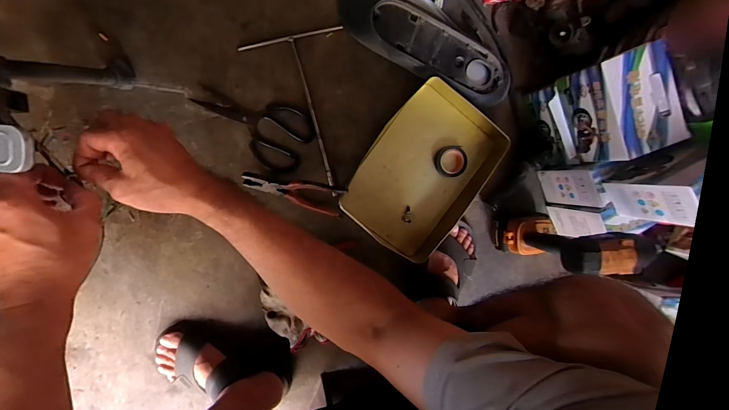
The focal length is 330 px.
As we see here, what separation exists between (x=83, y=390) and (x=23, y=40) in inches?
24.87

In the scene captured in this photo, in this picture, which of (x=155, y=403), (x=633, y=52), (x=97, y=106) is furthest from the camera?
(x=155, y=403)

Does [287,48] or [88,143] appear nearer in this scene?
[88,143]

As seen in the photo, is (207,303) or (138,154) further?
(207,303)

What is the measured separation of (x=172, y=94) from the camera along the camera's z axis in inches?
23.45

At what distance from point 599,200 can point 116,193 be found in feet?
2.35

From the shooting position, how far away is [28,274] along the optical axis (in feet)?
0.87

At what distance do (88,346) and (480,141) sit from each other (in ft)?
2.79

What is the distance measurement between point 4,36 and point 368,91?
0.60 meters

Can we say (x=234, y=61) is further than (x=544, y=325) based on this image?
Yes

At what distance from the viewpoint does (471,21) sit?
67.1 cm

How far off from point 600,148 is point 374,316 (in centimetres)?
50.1

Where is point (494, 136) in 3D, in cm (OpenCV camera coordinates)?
(25.8, -13.6, 66.2)

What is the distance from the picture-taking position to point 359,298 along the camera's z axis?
349 mm

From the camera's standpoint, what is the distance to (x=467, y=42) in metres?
0.64

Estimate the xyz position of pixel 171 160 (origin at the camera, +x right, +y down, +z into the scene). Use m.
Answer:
(-0.183, -0.042, 0.316)

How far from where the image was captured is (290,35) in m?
0.61

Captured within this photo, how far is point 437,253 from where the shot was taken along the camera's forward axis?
652 millimetres

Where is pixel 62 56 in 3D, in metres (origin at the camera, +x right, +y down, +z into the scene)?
(-0.507, -0.249, 0.557)

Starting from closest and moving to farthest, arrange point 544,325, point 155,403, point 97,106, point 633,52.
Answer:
point 544,325
point 633,52
point 97,106
point 155,403

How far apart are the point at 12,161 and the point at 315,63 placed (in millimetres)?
466

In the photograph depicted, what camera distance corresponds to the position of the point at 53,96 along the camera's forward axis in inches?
22.44

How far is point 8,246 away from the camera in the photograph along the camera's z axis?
0.26 meters
